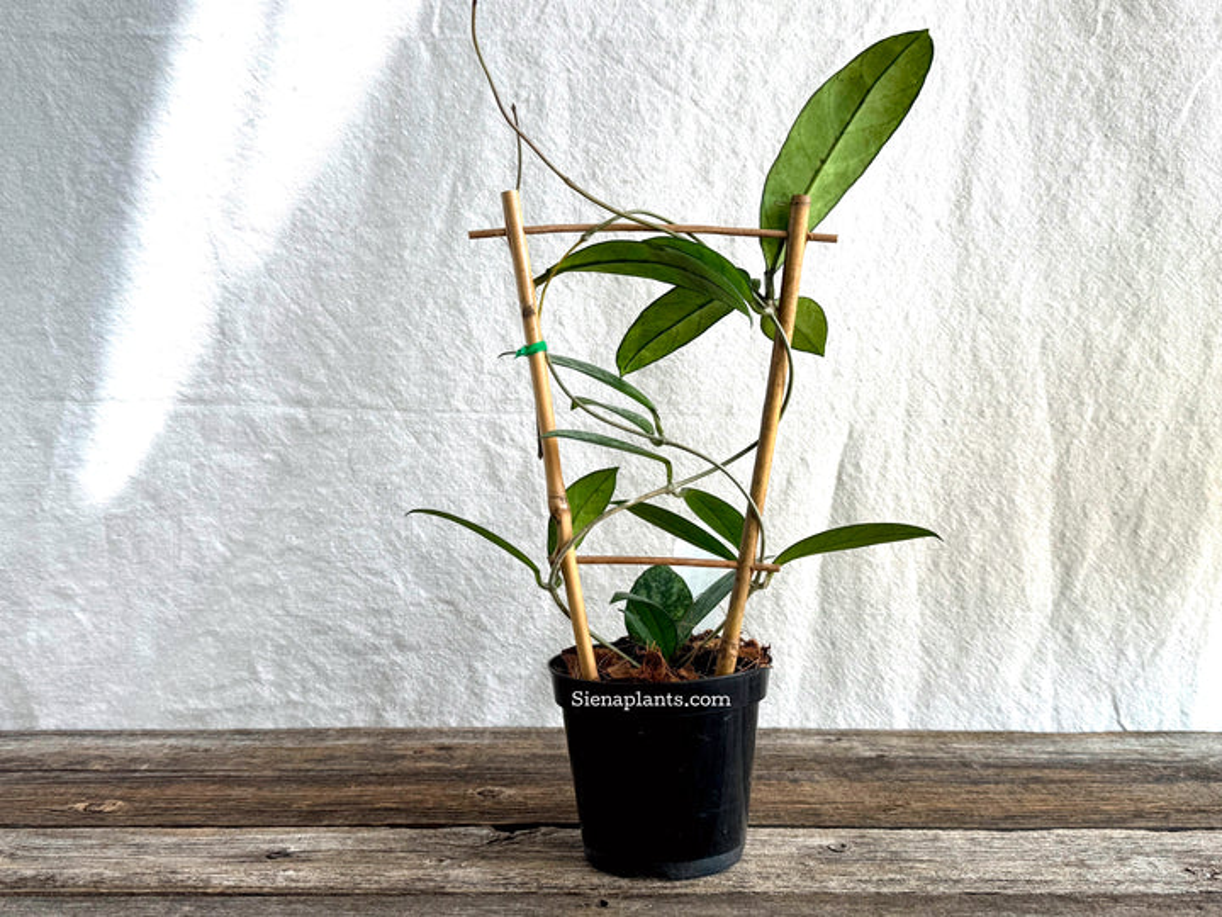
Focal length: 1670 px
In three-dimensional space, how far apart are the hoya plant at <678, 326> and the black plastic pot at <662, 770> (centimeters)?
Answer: About 25.5 centimeters
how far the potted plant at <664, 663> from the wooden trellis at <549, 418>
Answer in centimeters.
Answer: About 14.9 centimeters
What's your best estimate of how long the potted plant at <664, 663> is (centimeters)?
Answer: About 45.9 centimeters
